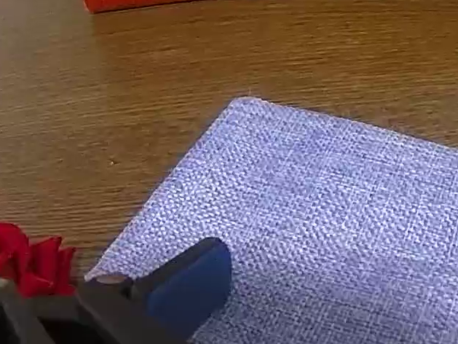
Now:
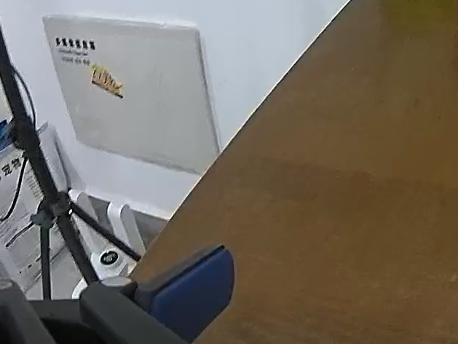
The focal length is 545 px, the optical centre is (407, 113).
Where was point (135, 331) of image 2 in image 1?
on the gripper
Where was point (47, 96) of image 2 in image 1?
out of view
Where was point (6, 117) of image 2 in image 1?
out of view
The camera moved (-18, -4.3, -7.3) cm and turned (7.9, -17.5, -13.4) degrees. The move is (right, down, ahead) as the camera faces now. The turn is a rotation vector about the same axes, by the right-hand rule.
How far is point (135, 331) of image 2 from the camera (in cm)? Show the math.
Match in image 1: it moves with the camera, so can't triangulate
Estimated depth ≈ 7.4 cm
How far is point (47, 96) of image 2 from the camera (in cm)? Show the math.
Match in image 1: out of view, so can't triangulate
Estimated depth ≈ 107.2 cm
